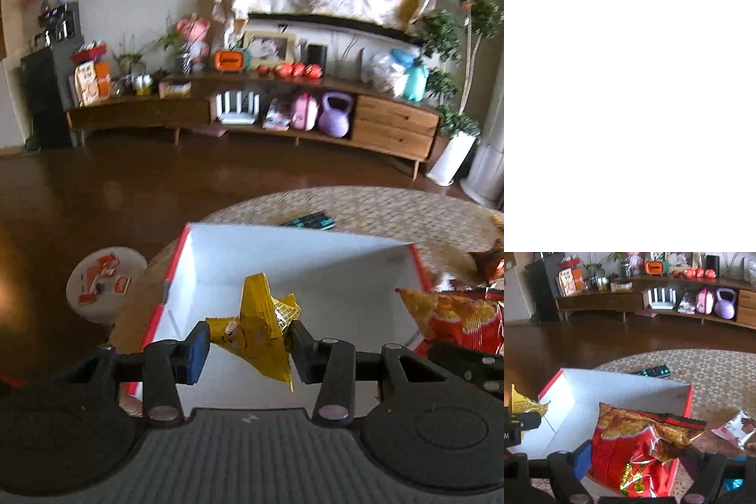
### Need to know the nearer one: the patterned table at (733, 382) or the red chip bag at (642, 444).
The red chip bag is nearer the lens.

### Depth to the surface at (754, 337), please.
Approximately 4.9 feet.

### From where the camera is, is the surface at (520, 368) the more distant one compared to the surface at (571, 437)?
yes

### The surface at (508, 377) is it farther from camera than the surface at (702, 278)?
yes

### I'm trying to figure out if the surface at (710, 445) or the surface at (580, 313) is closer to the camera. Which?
The surface at (710, 445) is closer to the camera.

